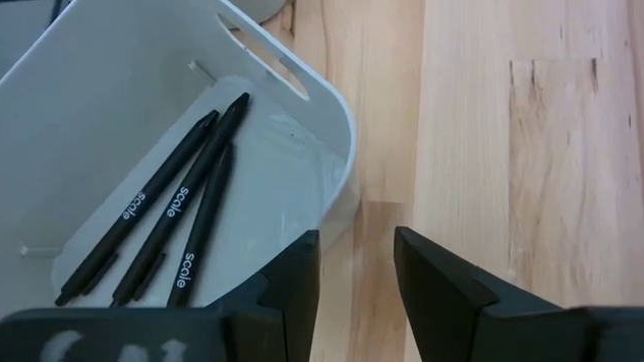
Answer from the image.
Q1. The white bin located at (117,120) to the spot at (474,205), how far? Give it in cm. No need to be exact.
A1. 18 cm

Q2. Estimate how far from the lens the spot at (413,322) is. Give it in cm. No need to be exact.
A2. 9 cm

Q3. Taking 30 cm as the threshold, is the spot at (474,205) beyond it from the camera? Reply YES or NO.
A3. NO

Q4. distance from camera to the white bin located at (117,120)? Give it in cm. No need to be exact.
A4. 17 cm

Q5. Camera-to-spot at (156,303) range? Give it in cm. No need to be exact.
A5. 18 cm

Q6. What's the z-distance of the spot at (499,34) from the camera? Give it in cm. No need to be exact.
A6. 17 cm

